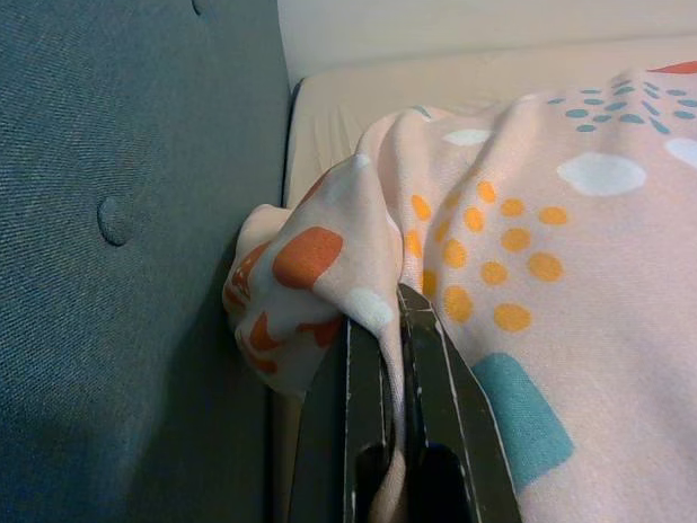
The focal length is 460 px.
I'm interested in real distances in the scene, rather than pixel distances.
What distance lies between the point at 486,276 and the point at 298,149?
0.551 meters

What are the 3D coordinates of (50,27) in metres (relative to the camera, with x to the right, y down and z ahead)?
(-0.095, -0.075, 0.146)

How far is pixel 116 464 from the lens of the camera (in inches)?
6.34

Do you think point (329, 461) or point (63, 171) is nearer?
point (329, 461)

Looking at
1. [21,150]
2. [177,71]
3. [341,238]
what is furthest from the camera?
[177,71]

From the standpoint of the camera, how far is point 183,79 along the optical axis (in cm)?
25.4

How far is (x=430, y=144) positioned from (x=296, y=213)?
0.056 m

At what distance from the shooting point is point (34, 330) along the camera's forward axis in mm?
128

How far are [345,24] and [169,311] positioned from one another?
32.82 inches

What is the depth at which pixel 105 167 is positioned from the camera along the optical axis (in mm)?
169

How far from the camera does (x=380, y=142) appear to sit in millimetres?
144

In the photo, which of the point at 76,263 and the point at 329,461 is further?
the point at 76,263

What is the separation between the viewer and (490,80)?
0.877 metres

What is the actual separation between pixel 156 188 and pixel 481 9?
2.937 feet

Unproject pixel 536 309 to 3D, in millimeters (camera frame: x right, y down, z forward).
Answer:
(41, 10, 100)

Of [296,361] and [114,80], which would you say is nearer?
[296,361]

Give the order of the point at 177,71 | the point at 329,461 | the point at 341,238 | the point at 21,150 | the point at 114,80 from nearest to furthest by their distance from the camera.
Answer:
the point at 329,461 < the point at 341,238 < the point at 21,150 < the point at 114,80 < the point at 177,71

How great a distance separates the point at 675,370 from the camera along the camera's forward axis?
0.294 ft

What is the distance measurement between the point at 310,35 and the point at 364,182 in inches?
35.26

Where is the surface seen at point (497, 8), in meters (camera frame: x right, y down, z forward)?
(0.295, -0.501, 0.892)

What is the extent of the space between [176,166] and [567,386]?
20.7 centimetres

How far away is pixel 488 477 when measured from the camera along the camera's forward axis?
63 mm

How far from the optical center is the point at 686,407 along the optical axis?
8.5cm
